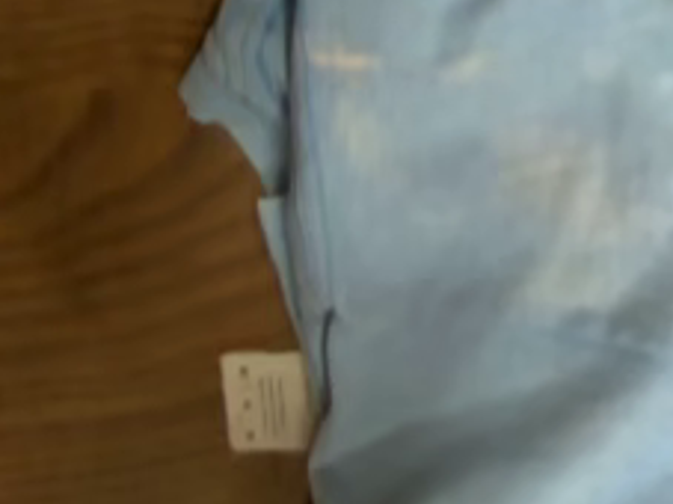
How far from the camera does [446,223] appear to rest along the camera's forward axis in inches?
9.54

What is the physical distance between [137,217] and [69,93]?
0.032 meters

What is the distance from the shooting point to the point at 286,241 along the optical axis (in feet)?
0.804

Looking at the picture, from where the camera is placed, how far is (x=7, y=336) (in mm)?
253

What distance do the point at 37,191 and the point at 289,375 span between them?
7.4 cm

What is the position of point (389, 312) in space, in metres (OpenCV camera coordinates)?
(0.014, 0.016, 0.247)

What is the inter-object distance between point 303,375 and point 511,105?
86mm

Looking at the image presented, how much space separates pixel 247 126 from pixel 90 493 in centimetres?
10.5

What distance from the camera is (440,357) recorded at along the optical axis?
9.81 inches

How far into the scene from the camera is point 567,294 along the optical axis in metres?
0.244

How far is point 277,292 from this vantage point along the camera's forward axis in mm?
248

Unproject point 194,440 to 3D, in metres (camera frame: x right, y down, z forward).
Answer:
(-0.036, 0.049, 0.257)

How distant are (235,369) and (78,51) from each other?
0.083 metres

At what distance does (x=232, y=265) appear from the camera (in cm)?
24.7

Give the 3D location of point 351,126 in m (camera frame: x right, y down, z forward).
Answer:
(0.004, -0.030, 0.238)

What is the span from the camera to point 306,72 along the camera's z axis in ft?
0.775

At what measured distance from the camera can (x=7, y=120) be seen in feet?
0.795
